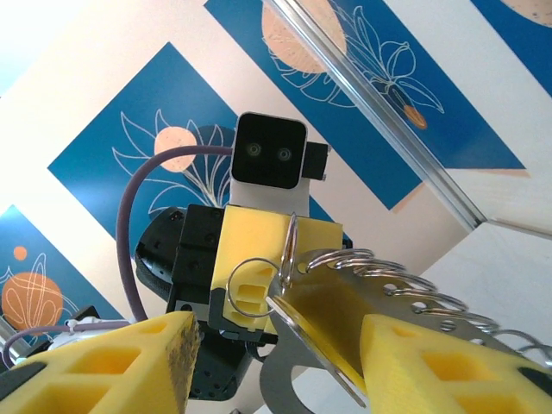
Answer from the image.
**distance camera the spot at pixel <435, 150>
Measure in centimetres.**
Roughly 69.0 cm from the viewpoint.

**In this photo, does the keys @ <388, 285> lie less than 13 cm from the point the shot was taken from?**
yep

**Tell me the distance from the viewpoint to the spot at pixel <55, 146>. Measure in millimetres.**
The depth is 794 mm.

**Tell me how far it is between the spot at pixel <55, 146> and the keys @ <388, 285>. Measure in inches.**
About 35.5 in.

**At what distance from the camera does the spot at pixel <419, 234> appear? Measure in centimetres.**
The spot at pixel <419, 234> sits about 77.6 cm away.

